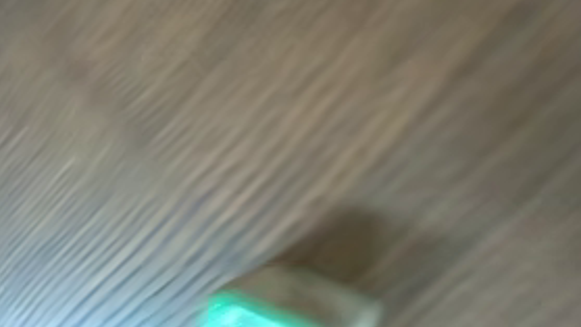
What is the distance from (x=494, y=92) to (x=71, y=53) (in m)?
0.108

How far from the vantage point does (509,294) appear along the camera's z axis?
0.146 meters

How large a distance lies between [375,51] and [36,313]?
11.8 centimetres

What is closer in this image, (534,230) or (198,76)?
(534,230)

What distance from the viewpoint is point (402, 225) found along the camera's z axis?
15.3 cm

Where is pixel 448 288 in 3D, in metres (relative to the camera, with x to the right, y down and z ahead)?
(0.035, 0.028, 0.150)

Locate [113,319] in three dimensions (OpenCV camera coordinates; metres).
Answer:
(-0.047, 0.042, 0.179)

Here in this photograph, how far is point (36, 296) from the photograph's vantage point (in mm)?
187

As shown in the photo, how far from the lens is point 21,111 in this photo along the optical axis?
0.185m

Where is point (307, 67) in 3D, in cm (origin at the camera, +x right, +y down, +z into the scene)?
(0.4, -2.2, 15.8)

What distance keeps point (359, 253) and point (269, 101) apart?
41 millimetres

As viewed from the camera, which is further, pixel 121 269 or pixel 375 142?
pixel 121 269

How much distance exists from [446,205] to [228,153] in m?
0.053

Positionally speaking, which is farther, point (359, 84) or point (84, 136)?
point (84, 136)

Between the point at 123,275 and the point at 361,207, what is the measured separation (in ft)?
0.219

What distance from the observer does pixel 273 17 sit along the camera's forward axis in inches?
6.29

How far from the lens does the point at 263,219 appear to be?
16.3 centimetres

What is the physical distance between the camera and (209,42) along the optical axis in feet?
0.543

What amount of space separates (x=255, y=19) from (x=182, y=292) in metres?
0.071

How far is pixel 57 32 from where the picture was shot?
18.0 centimetres

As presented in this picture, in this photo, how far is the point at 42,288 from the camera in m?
0.186
